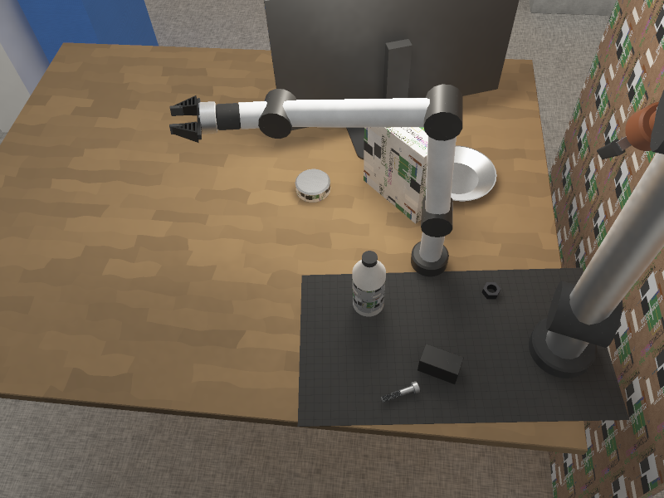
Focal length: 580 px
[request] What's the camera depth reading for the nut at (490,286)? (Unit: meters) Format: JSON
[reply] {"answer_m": 1.25}
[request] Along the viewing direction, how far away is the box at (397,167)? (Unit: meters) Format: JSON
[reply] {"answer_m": 1.29}
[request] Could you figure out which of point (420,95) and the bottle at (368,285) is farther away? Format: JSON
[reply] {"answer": "point (420,95)"}
